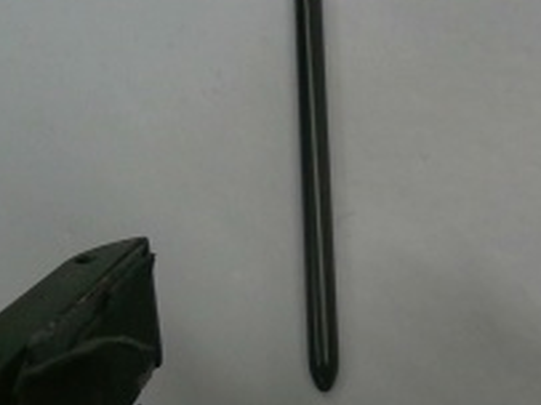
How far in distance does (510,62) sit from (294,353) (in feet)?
0.305

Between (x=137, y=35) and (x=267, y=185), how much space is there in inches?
2.21

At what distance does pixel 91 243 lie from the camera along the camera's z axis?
157mm

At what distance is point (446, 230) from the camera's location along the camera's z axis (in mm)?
140

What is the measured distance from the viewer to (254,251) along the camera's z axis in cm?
14.9

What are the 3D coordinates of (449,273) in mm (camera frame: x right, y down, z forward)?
(44, 17, 138)

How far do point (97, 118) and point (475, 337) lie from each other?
0.114m

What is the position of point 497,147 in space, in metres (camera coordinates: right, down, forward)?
(0.058, -0.014, 0.141)

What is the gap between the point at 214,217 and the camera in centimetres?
15.3

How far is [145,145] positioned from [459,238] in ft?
0.280

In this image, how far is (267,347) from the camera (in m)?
0.143

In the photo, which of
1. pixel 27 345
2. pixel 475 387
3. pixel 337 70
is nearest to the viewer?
pixel 27 345

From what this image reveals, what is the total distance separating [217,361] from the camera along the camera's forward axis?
145 mm

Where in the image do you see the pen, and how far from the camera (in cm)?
(315, 171), 14.6 cm

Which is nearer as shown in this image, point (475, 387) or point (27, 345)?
point (27, 345)

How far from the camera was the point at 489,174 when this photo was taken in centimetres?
14.0

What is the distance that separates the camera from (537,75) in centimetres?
14.3

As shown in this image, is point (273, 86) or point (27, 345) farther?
point (273, 86)
